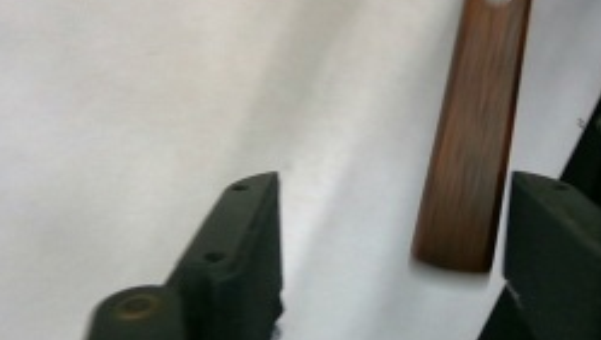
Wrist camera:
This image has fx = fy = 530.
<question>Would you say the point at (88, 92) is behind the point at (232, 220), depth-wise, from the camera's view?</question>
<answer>Yep.</answer>
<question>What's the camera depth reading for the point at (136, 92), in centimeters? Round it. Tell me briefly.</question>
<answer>Looks like 17 cm.</answer>
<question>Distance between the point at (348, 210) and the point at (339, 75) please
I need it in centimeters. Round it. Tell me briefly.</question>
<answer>Roughly 5 cm.</answer>
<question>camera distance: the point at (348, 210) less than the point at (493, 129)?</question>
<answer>Nope.</answer>
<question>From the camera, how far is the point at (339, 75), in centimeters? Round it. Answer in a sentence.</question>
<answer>I'd say 18 cm.</answer>
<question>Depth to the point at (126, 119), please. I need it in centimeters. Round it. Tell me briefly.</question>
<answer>Estimated at 17 cm.</answer>
